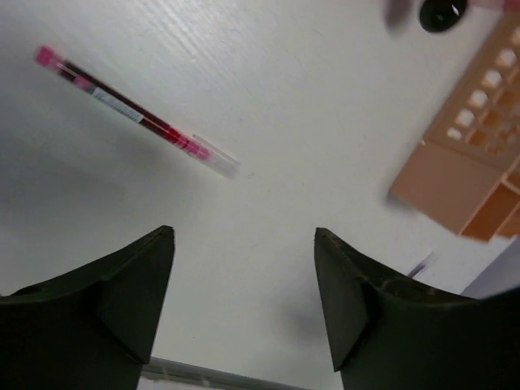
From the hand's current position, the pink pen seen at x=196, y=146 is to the left.
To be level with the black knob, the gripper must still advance 6.1 in.
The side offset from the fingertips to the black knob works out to 5.2 in right.
